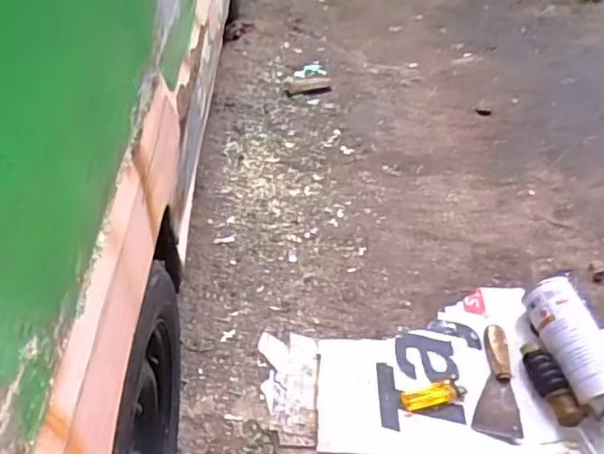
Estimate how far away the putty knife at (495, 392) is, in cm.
75.3
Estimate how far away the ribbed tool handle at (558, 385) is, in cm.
74.0
